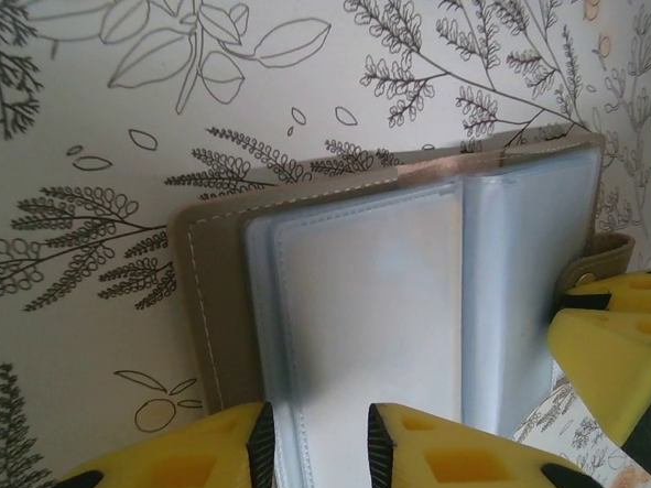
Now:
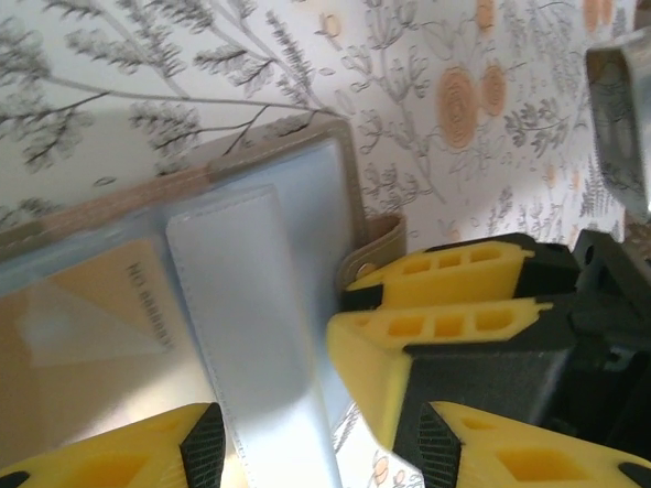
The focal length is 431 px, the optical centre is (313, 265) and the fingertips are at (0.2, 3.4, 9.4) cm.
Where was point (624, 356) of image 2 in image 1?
out of view
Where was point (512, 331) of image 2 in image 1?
out of view
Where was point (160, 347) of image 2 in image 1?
[442, 302]
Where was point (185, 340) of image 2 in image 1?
[456, 303]
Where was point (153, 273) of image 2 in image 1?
[453, 234]
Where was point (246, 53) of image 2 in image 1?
[541, 59]
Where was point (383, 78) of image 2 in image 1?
[630, 104]
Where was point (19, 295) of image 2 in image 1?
[378, 225]
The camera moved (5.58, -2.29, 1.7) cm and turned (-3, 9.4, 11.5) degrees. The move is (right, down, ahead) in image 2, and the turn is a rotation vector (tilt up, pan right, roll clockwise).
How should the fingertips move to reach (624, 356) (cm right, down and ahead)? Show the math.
Match in image 1: out of view, so can't triangulate
Estimated depth: about 9.6 cm
Right of the camera = (x - centre x) * depth / focal length = (624 - 313) * 9.6 / 431 = 6.9 cm
Down from the camera = (y - centre y) * depth / focal length = (356 - 265) * 9.6 / 431 = 2.0 cm
From the fingertips = (right, down, depth) - fingertips = (6.9, 2.0, 9.6) - (0.2, 3.4, 9.4) = (6.7, -1.4, 0.2) cm
If I closed now, would that point be between the fingertips? no
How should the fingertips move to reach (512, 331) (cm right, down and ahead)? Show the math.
Match in image 1: out of view, so can't triangulate
Estimated depth: about 10.5 cm
Right of the camera = (x - centre x) * depth / focal length = (512 - 313) * 10.5 / 431 = 4.8 cm
Down from the camera = (y - centre y) * depth / focal length = (331 - 265) * 10.5 / 431 = 1.6 cm
From the fingertips = (right, down, depth) - fingertips = (4.8, 1.6, 10.5) - (0.2, 3.4, 9.4) = (4.6, -1.8, 1.1) cm
If I closed now, would that point be between the fingertips? no
